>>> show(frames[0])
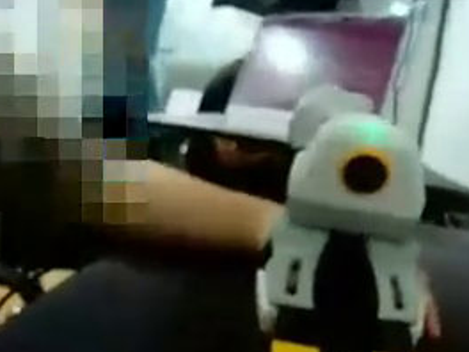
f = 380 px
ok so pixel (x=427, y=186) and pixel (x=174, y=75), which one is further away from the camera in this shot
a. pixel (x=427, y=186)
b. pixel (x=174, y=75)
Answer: b. pixel (x=174, y=75)
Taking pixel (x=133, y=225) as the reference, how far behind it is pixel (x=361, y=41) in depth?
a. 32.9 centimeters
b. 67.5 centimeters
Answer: a. 32.9 centimeters
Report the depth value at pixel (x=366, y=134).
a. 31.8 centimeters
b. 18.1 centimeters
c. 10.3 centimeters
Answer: b. 18.1 centimeters
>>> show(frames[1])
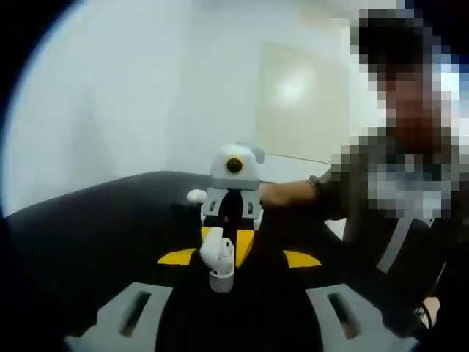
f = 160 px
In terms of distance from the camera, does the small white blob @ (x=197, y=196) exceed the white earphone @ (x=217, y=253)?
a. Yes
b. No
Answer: a. Yes
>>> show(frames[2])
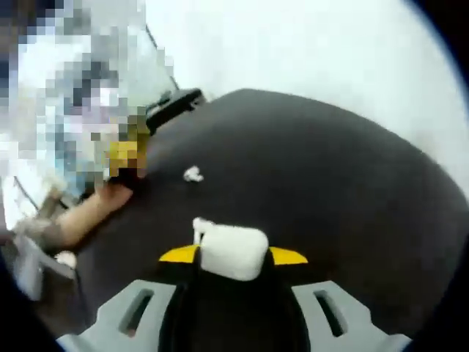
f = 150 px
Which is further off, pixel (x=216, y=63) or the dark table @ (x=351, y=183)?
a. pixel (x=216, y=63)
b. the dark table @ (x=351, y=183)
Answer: a. pixel (x=216, y=63)
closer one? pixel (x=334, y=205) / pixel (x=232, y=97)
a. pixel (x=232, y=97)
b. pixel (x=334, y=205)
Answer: b. pixel (x=334, y=205)
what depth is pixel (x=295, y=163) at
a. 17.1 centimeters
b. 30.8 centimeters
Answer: a. 17.1 centimeters
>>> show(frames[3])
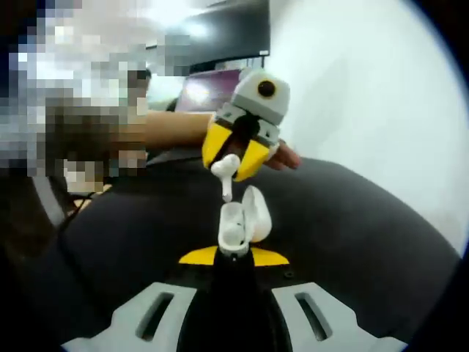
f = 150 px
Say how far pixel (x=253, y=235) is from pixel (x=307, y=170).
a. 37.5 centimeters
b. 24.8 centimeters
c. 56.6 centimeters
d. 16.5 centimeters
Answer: a. 37.5 centimeters
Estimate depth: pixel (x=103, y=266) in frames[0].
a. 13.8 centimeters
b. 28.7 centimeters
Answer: b. 28.7 centimeters
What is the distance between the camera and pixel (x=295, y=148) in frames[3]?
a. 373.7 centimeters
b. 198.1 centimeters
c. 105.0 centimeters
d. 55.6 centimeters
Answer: c. 105.0 centimeters
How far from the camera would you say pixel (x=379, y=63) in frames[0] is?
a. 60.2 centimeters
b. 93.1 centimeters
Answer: a. 60.2 centimeters
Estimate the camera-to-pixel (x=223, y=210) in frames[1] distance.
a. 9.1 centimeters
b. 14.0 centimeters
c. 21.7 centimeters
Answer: c. 21.7 centimeters
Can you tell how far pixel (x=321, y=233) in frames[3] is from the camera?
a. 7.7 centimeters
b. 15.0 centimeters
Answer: b. 15.0 centimeters
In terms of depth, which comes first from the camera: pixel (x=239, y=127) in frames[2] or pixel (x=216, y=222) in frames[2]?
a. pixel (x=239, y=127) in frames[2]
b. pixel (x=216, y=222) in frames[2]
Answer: b. pixel (x=216, y=222) in frames[2]
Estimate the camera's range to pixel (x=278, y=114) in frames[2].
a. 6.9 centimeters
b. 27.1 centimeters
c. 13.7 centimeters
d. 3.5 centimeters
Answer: b. 27.1 centimeters
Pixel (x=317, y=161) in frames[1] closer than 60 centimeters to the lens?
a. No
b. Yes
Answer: a. No
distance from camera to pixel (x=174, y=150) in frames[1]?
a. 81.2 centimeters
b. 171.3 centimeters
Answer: a. 81.2 centimeters
